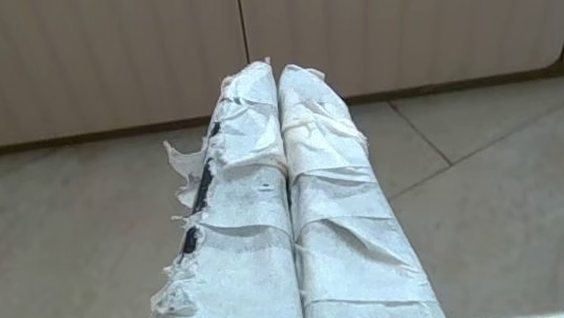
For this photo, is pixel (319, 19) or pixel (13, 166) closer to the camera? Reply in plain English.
The nearer one is pixel (319, 19).
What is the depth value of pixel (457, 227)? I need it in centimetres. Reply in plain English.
The depth is 87 cm.
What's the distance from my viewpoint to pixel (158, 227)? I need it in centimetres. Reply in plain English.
Depth: 91 cm.
